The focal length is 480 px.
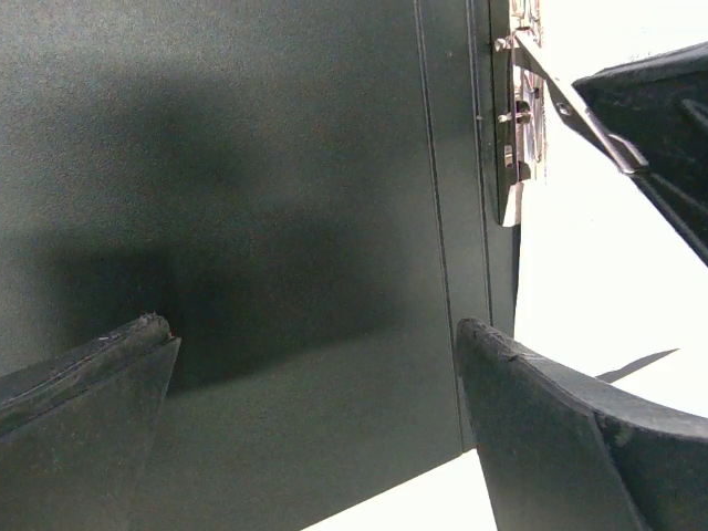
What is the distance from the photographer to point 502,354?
0.368 feet

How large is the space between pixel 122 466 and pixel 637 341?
0.806 ft

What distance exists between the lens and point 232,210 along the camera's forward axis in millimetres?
148

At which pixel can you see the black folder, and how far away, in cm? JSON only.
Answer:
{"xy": [193, 166], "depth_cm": 13.9}

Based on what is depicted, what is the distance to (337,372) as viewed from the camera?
18.2 centimetres

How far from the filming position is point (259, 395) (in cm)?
17.1

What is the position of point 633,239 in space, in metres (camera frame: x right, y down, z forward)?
(0.127, -0.012, 0.224)

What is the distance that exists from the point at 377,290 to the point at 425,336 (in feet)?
0.105

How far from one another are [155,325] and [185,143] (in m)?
0.053

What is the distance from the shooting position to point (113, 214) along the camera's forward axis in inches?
5.26

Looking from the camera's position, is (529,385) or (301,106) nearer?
(529,385)

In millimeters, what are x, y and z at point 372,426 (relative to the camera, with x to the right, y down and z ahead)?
(7, 67, 197)

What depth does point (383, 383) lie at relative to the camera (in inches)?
7.59

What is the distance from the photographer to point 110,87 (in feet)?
0.408

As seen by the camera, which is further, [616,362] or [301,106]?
[616,362]

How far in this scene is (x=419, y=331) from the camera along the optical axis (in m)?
0.192

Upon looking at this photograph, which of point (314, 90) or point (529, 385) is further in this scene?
point (314, 90)

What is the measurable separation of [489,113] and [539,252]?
63mm
